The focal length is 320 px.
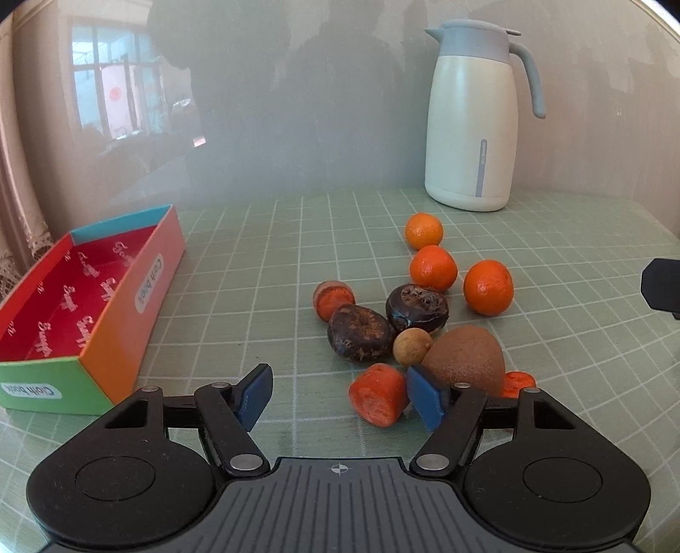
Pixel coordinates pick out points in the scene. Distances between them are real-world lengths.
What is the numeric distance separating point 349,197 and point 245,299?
245 mm

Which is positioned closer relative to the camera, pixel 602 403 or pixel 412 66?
pixel 602 403

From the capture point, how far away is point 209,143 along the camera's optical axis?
0.437 m

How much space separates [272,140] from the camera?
44.5cm

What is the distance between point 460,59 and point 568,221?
276 mm

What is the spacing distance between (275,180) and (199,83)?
0.211 meters

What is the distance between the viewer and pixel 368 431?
0.546 ft

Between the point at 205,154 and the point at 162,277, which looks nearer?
the point at 162,277

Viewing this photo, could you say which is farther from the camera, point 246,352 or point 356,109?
point 356,109

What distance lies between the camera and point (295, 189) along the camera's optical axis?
495mm

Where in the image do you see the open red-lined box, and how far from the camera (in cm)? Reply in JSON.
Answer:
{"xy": [123, 315], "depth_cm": 18.9}

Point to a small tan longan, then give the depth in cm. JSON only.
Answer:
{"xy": [410, 347], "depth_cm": 18.9}

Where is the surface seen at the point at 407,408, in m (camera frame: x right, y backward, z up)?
(0.040, -0.175, -0.067)

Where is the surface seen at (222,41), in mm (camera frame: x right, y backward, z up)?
(-177, -343, 380)

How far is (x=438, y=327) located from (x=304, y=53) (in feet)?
1.398

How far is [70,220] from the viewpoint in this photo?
470 millimetres

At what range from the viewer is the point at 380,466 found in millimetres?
60

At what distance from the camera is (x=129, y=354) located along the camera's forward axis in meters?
0.190

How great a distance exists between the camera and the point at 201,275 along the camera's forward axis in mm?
303

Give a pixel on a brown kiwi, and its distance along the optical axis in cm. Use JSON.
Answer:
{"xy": [466, 360], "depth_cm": 15.4}
